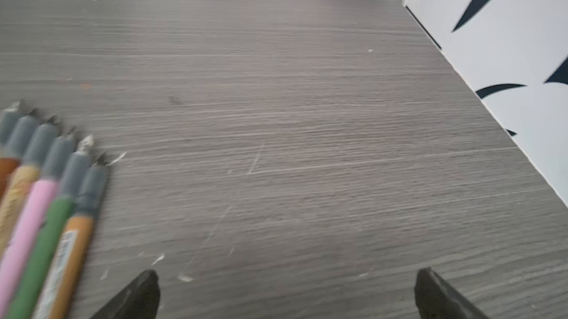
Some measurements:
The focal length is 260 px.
I need to center on the thin pens seen at <10, 219>. Shift left or right? -> left
